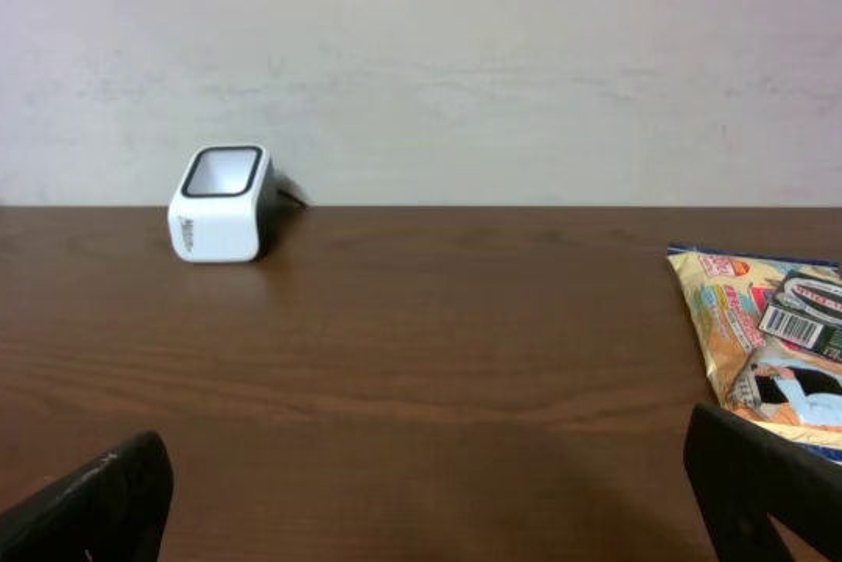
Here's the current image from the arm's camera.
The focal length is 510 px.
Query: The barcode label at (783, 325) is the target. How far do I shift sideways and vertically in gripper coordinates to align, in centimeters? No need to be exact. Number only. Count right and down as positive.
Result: (24, 9)
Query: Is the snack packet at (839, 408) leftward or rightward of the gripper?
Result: right
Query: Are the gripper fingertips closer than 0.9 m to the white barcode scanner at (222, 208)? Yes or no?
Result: yes
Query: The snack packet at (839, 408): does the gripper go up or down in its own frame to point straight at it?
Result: down
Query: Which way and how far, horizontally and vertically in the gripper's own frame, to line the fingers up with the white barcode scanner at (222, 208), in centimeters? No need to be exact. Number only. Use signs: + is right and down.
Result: (-19, 7)
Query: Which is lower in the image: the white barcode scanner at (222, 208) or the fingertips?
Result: the fingertips
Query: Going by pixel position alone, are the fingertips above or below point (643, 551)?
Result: above
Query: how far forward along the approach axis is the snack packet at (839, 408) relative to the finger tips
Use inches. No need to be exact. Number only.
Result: 6
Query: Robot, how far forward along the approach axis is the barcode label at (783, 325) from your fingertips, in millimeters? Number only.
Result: 211
